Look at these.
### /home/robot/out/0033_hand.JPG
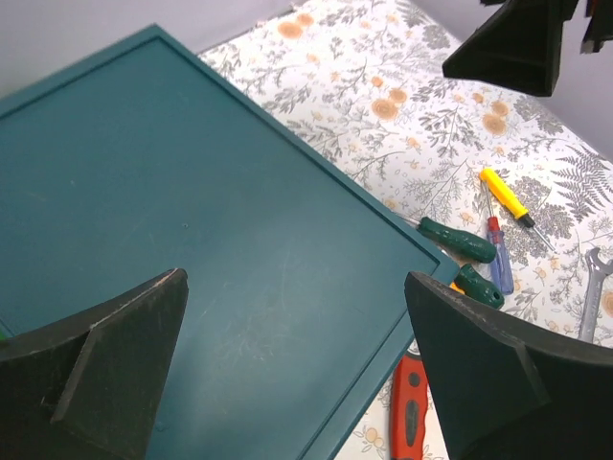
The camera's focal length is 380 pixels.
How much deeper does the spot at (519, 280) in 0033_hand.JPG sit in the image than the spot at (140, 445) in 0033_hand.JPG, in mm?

363 mm.

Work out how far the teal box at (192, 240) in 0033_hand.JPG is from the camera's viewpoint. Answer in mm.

251 mm from the camera.

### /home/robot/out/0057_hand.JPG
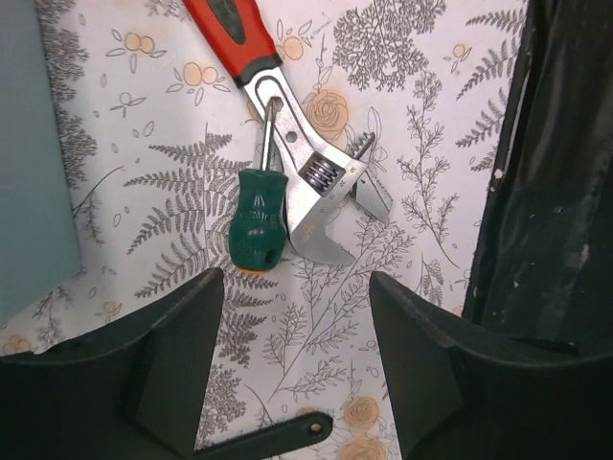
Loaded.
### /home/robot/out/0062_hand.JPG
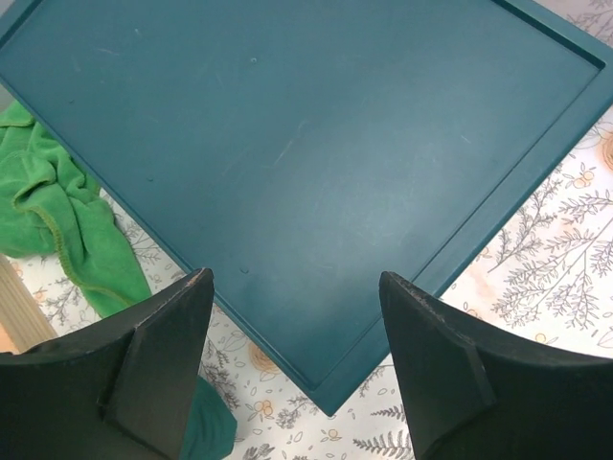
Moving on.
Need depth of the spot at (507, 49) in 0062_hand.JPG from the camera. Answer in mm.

It's roughly 193 mm from the lens.

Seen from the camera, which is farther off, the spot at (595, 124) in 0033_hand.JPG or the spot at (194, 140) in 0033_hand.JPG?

The spot at (595, 124) in 0033_hand.JPG, it's more distant.

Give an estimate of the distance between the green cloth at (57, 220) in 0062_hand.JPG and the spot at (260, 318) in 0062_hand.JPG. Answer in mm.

My estimate is 258 mm.

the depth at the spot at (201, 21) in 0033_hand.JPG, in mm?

The camera is 521 mm from the spot at (201, 21) in 0033_hand.JPG.

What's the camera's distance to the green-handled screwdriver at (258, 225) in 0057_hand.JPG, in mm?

I'd estimate 210 mm.

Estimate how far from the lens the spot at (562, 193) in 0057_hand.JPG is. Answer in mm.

Somewhere near 257 mm.

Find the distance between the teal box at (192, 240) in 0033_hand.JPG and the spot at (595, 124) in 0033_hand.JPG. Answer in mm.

I get 707 mm.

